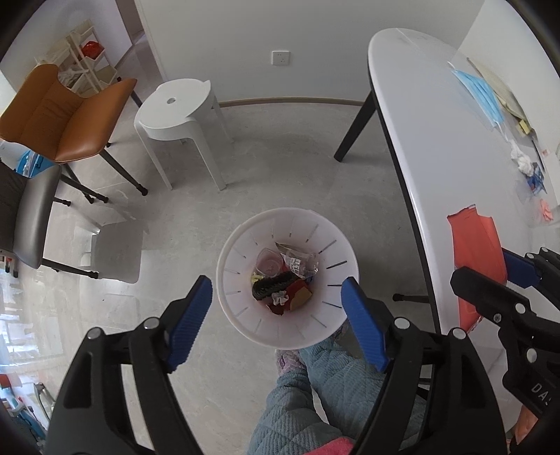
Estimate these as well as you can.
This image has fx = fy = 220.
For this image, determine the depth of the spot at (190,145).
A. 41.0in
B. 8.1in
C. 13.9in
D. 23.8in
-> A
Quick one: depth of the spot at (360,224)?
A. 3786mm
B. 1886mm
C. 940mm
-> C
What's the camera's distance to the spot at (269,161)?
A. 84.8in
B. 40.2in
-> B
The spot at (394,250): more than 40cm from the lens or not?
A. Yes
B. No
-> A
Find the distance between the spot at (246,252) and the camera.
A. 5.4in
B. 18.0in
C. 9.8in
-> B
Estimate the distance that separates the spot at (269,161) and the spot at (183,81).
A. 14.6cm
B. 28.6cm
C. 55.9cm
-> C
